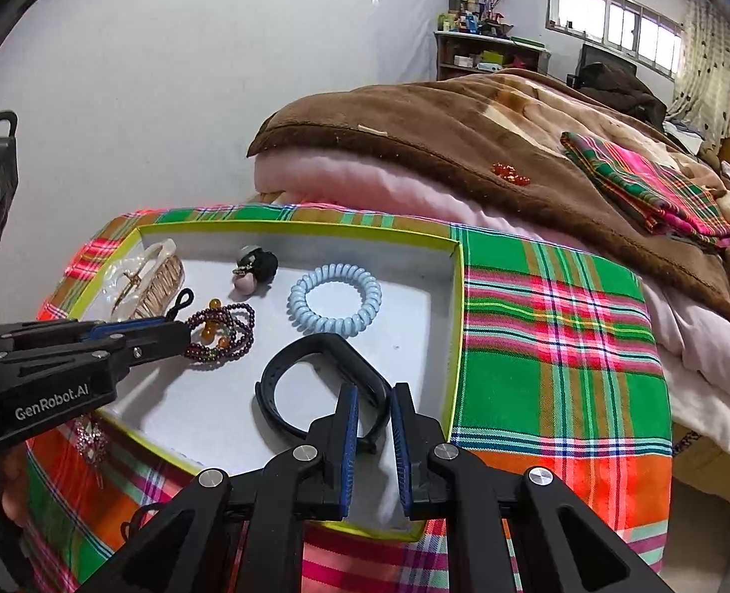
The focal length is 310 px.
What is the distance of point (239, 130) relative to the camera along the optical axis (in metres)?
0.913

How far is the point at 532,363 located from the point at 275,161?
40.4cm

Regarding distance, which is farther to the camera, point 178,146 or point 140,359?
point 178,146

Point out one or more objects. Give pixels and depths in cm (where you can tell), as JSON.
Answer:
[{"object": "sparkly pink ornament", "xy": [92, 443]}, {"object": "black wristband", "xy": [319, 380], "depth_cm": 15.1}, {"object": "folded plaid cloth", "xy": [649, 191]}, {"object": "blue coil hair tie", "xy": [335, 300]}, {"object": "dark beaded bracelet", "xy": [226, 342]}]

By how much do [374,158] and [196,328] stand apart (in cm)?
27.0

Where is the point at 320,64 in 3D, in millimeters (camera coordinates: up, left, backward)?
(985, 191, -1018)

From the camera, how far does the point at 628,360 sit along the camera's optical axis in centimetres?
14.0

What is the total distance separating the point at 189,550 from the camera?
38mm

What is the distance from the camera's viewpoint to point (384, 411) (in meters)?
0.124

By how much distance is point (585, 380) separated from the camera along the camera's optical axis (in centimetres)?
13.7

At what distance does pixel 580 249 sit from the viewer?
26.8 centimetres

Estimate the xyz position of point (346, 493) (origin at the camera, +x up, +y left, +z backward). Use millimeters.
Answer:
(-49, 5, -66)

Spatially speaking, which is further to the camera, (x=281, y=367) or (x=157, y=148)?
(x=157, y=148)

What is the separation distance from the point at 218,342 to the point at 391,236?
0.388ft

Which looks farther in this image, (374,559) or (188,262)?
(188,262)

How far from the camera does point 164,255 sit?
18.1cm

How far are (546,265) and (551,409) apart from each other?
0.108 meters

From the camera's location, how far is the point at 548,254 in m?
0.201
